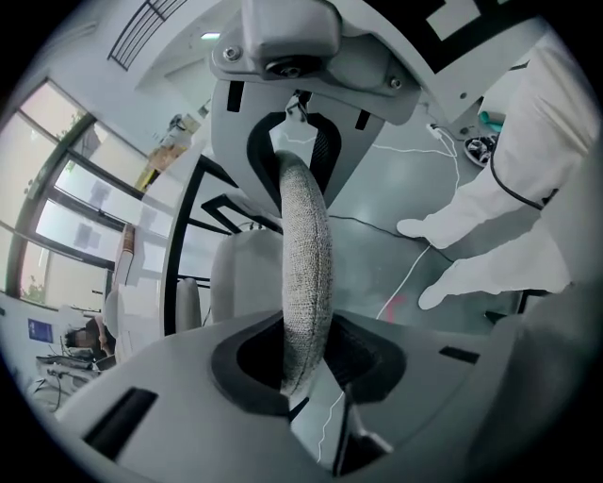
Input: Between the surface at (273, 241) and the surface at (352, 154), which is at greater depth?
Output: The surface at (273, 241).
Input: is the surface at (428, 224) closer than 1000 millimetres to the camera
Output: Yes.
Input: Kindly provide the distance between the surface at (308, 247) and the surface at (428, 224).
Output: 860 millimetres.
Input: When you look at this picture and think about how far things are from the camera, which would you say is nearer, the surface at (308, 247) or the surface at (233, 306)?
Output: The surface at (308, 247).
